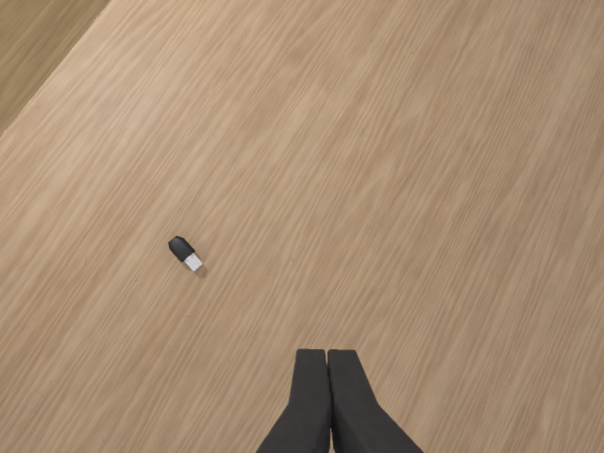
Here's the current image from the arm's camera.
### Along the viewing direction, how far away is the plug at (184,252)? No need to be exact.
345 millimeters

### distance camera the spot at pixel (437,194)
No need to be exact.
420 millimeters

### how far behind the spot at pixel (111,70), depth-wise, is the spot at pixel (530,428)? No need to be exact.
55 millimeters

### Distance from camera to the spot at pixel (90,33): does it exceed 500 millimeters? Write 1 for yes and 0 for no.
0

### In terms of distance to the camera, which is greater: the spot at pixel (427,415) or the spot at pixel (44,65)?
the spot at pixel (44,65)

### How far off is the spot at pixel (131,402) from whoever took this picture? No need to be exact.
336 millimeters

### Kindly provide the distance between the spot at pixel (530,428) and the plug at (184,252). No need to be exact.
458 millimeters

